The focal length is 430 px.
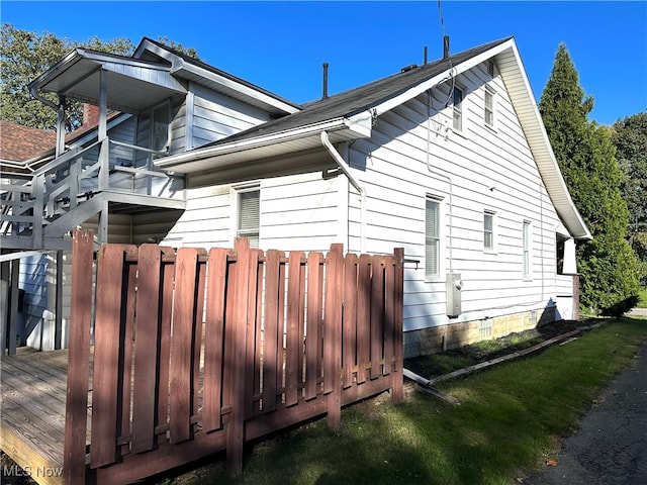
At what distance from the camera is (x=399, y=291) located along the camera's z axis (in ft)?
16.6

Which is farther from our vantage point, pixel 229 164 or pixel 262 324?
pixel 229 164

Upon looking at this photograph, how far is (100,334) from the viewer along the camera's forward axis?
243 centimetres

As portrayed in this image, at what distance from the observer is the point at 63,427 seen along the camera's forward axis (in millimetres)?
3230

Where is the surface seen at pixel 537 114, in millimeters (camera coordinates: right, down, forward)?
(5577, -3336, 11219)

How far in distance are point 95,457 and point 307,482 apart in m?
1.50

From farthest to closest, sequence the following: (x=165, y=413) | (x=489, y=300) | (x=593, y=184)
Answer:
(x=593, y=184) → (x=489, y=300) → (x=165, y=413)

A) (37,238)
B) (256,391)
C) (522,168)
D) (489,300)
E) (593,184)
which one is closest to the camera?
(256,391)

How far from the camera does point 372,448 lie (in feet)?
12.5

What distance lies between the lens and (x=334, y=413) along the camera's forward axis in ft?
13.6

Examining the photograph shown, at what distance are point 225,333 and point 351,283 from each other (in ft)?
5.17

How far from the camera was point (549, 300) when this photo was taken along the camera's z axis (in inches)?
499

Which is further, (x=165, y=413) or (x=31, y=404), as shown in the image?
(x=31, y=404)

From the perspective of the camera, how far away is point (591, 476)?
140 inches

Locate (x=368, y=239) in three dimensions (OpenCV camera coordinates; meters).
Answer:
(0.66, -0.04, 6.27)

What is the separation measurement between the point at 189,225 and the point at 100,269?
5.81m

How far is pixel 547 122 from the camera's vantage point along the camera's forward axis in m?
16.7

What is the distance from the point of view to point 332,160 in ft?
19.8

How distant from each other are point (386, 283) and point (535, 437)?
210 cm

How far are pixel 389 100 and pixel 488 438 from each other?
4.46 m

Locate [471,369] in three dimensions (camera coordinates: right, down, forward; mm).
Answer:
(2236, 1915, 6492)

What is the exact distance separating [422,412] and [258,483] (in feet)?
7.50

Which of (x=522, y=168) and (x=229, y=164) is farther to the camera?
(x=522, y=168)
